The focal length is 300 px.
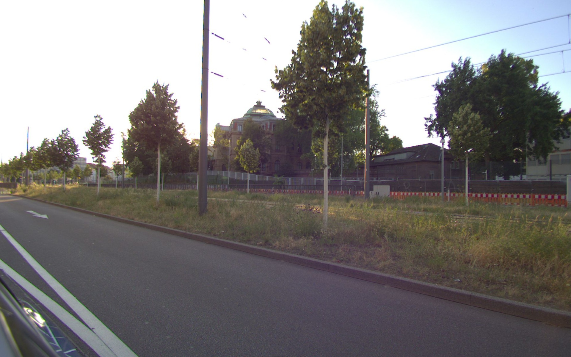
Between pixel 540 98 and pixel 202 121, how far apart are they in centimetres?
3489

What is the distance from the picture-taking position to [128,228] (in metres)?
9.73

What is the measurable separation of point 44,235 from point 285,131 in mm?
68759

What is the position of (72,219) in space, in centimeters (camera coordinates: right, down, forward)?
(-846, 165, 1204)

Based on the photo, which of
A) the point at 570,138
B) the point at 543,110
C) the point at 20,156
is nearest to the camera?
the point at 543,110

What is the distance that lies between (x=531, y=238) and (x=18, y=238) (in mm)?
11923

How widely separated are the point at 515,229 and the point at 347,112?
4.40 m

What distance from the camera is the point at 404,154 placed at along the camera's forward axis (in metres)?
63.4

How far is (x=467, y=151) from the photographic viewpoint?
1774 centimetres

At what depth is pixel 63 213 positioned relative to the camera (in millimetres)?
14256

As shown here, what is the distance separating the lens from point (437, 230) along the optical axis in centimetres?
796

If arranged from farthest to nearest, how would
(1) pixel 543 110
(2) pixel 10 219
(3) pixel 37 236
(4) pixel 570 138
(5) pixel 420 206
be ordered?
(4) pixel 570 138 → (1) pixel 543 110 → (5) pixel 420 206 → (2) pixel 10 219 → (3) pixel 37 236

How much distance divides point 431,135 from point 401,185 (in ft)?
40.3

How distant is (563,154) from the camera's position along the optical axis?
34693 millimetres

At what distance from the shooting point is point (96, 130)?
20.7m

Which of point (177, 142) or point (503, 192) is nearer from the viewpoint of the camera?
point (177, 142)

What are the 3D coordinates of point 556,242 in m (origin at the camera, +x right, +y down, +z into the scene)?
(4.39, 1.00, 4.72)

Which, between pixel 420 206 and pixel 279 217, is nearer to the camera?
pixel 279 217

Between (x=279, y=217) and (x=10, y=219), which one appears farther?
(x=10, y=219)

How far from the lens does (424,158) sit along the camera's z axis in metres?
57.0

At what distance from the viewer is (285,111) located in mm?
7892

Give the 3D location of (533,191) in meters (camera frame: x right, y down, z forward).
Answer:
(23.23, 1.24, 27.27)

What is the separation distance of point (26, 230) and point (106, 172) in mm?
64471
